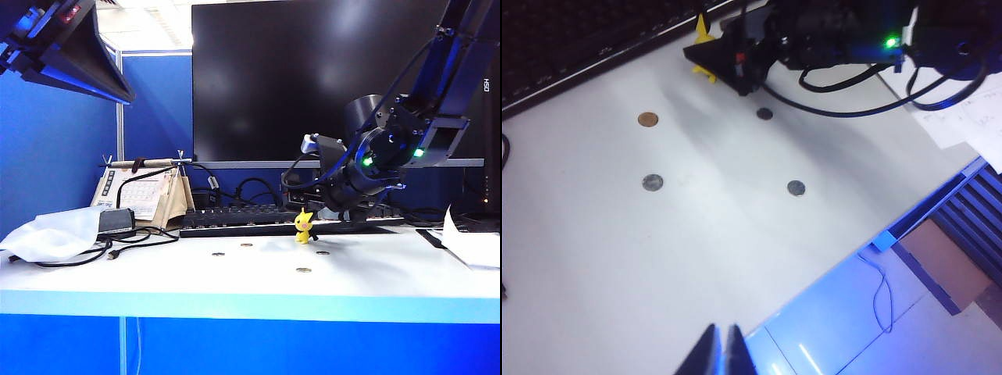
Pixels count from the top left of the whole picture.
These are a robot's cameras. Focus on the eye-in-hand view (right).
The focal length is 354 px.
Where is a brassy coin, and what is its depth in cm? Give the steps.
Location: (648, 118)
Endpoints: (637, 119), (658, 119)
Apparent span = 658 − 637 = 21 px
Actual span ≈ 2.1 cm
Depth = focal length × actual span / apparent span = 354 × 2.1 / 21 = 35.4 cm
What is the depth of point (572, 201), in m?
0.32
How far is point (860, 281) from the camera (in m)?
1.07
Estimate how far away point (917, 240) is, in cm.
111.1
